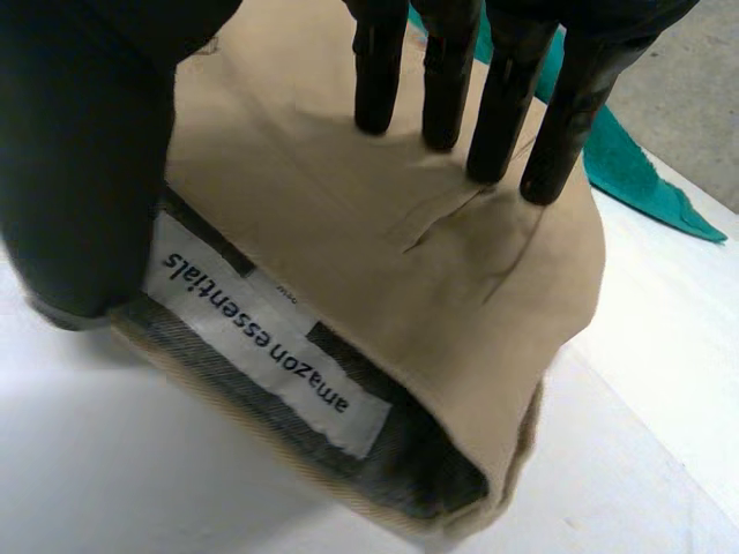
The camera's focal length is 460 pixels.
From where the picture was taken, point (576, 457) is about 14 cm away.
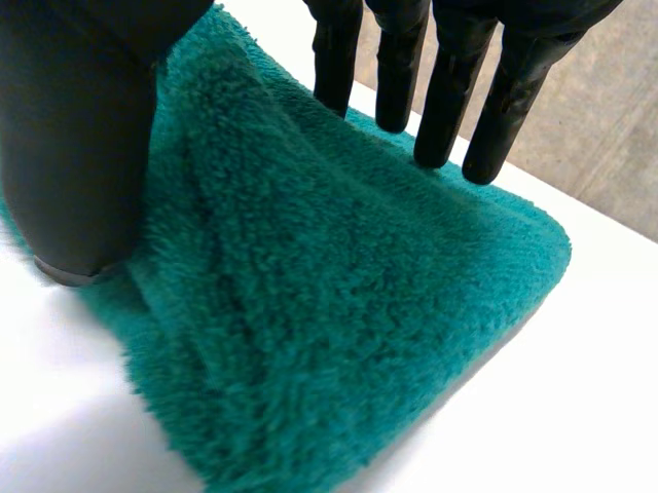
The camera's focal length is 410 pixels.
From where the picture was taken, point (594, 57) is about 58 cm away.
